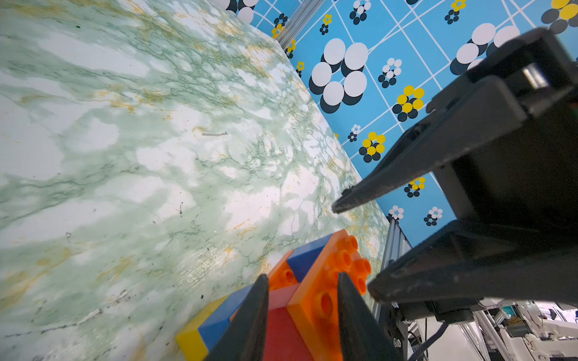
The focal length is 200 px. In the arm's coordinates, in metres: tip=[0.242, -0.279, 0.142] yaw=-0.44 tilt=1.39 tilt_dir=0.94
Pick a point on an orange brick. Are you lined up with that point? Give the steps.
Orange brick: pixel (312, 307)
Going straight down, the gripper lands at: (298, 283)
Offset right in the picture ≈ 0.003 m
Offset up in the picture ≈ -0.009 m
Picture right, in the arm's axes = (cos(yaw), sin(yaw)) = (cos(-0.44), sin(-0.44)) = (0.905, -0.426)
Picture up, in the arm's axes = (-sin(yaw), cos(yaw)) = (0.426, 0.905)
Move = offset right × picture right + offset up × picture up = 0.003 × (0.905, -0.426) + (-0.009) × (0.426, 0.905) = (-0.001, -0.009) m
Target = tip + move = (0.242, -0.279) + (-0.001, -0.009) = (0.241, -0.288) m
Distance to move = √((-0.001)² + (-0.009)²) = 0.009 m
Lined up (within 0.02 m)? 0.009 < 0.02, so yes
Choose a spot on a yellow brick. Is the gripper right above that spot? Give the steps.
Yellow brick: pixel (189, 340)
Going straight down, the gripper lands at: (298, 283)
Offset right in the picture ≈ 0.000 m
Offset up in the picture ≈ -0.007 m
Picture right, in the arm's axes = (cos(yaw), sin(yaw)) = (cos(-0.44), sin(-0.44)) = (0.905, -0.426)
Picture up, in the arm's axes = (-sin(yaw), cos(yaw)) = (0.426, 0.905)
Move = offset right × picture right + offset up × picture up = 0.000 × (0.905, -0.426) + (-0.007) × (0.426, 0.905) = (-0.003, -0.006) m
Target = tip + move = (0.242, -0.279) + (-0.003, -0.006) = (0.239, -0.285) m
Distance to move = √((-0.003)² + (-0.006)²) = 0.007 m
Lined up (within 0.02 m)? 0.007 < 0.02, so yes
